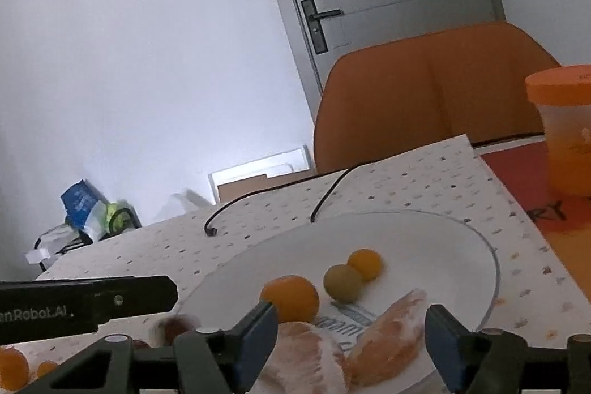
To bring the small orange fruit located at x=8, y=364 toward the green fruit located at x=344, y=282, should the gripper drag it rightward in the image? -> yes
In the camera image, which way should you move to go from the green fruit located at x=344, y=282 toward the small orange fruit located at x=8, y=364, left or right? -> left
